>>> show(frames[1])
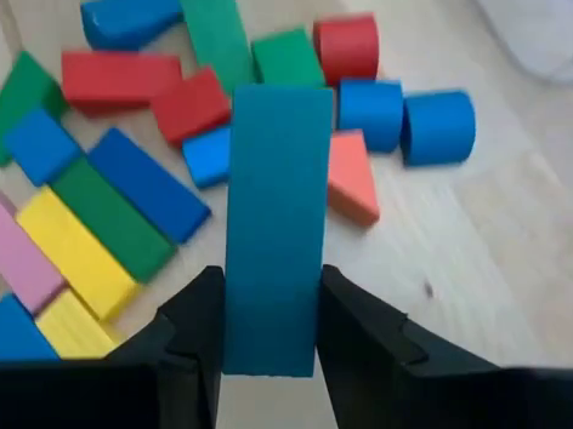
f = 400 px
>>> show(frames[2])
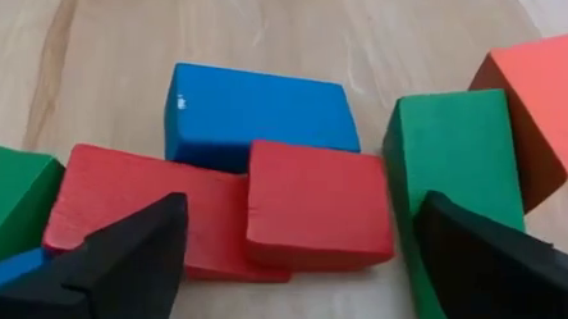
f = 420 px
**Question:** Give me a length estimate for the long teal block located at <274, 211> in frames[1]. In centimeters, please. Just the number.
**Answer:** 7.3

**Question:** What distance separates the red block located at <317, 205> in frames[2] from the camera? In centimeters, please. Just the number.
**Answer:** 10.5

